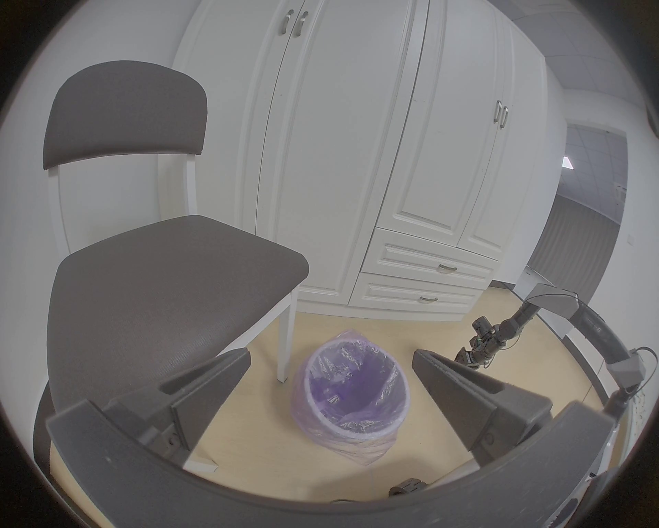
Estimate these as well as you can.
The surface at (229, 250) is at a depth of 27.0 centimeters.
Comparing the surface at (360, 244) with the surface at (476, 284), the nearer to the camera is the surface at (360, 244).
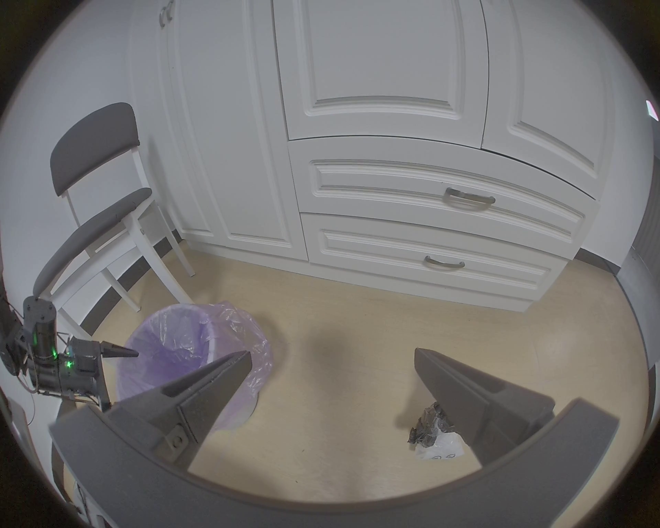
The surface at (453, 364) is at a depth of 6.4 centimeters.
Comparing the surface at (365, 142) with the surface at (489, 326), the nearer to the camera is the surface at (365, 142).
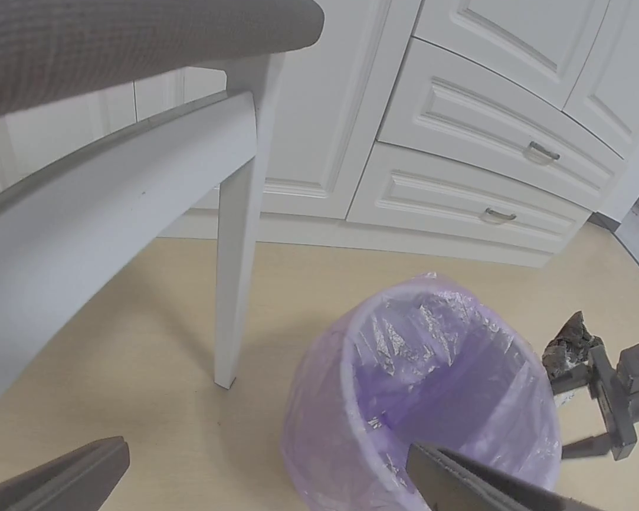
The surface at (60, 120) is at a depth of 36.8 centimeters.
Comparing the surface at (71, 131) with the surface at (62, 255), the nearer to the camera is the surface at (62, 255).
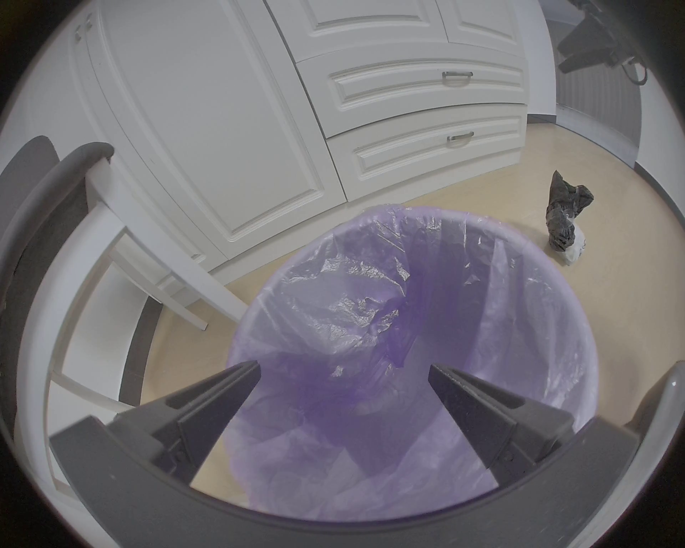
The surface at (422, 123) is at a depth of 37.9 centimeters.
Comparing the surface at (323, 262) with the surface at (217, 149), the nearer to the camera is the surface at (323, 262).
